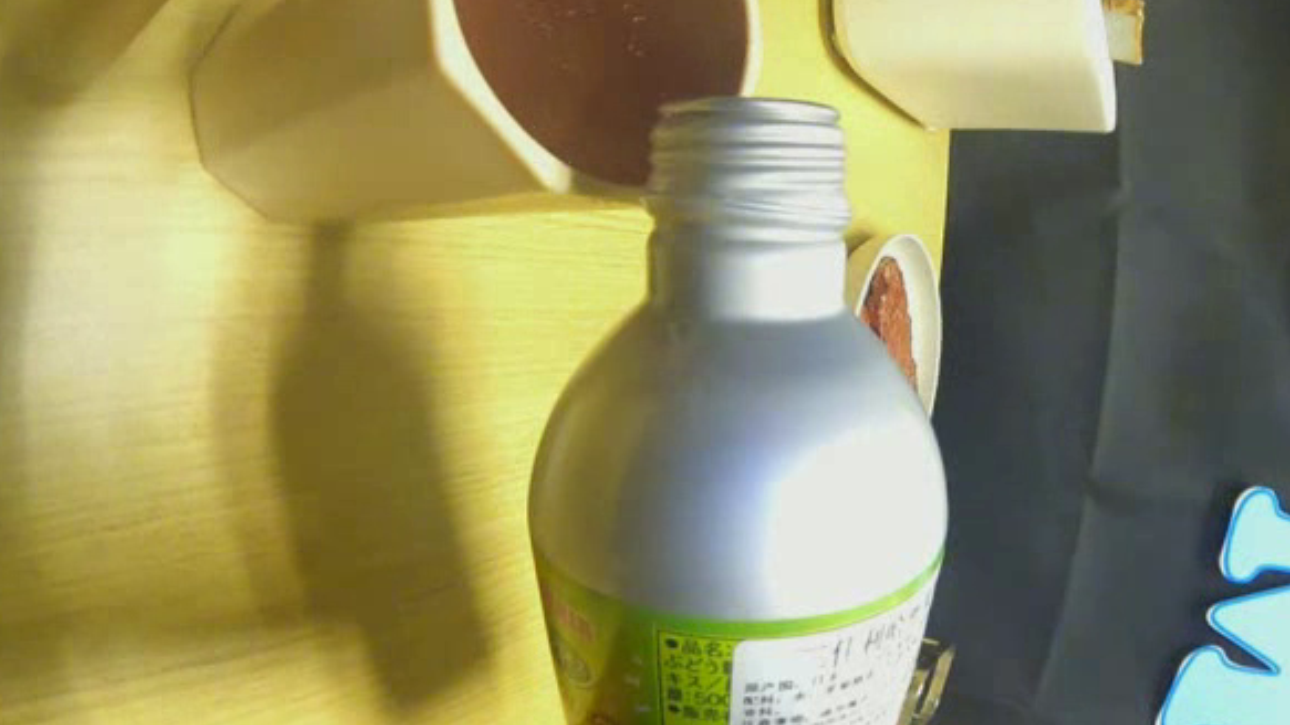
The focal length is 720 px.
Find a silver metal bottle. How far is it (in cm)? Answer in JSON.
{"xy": [737, 474], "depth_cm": 8.2}
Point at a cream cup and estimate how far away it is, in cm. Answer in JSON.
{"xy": [501, 32], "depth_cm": 17.2}
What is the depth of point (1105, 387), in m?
0.642
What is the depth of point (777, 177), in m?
0.081
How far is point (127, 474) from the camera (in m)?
0.148
